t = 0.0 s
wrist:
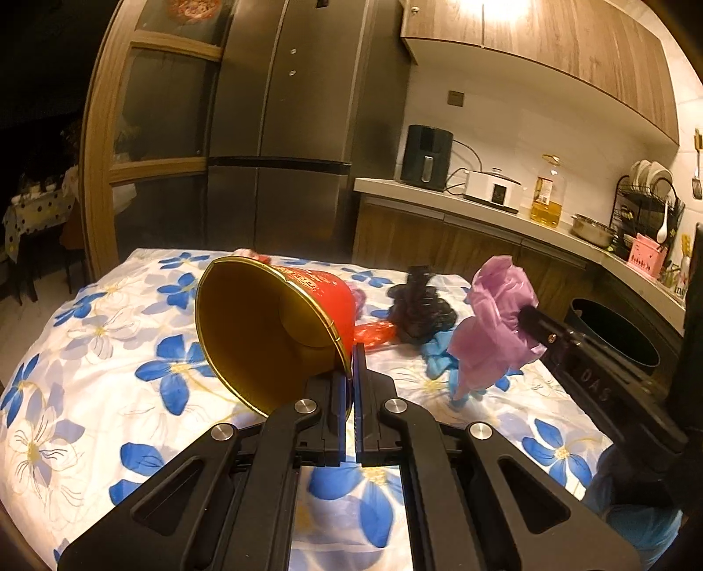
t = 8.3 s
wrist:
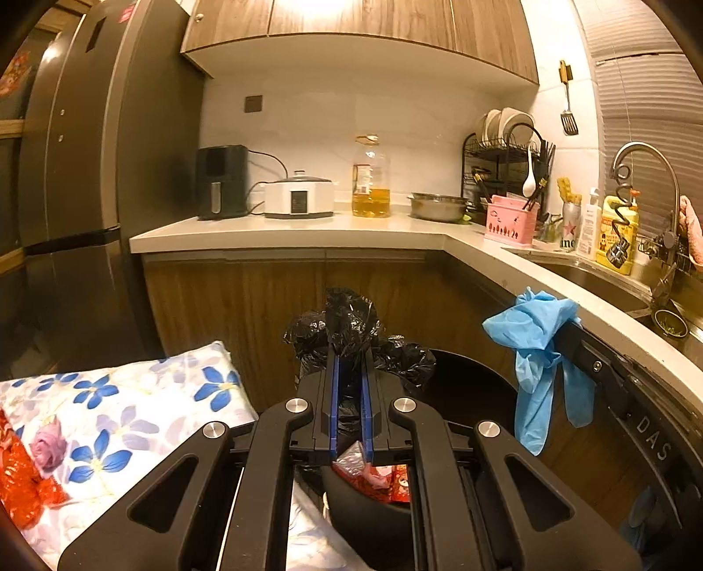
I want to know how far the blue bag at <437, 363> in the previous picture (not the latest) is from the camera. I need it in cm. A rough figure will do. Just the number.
27

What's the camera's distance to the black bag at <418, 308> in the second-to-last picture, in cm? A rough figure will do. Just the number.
28

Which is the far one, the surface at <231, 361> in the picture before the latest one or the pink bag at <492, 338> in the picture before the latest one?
pink bag at <492, 338> in the picture before the latest one

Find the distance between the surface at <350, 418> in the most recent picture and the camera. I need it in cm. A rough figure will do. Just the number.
11

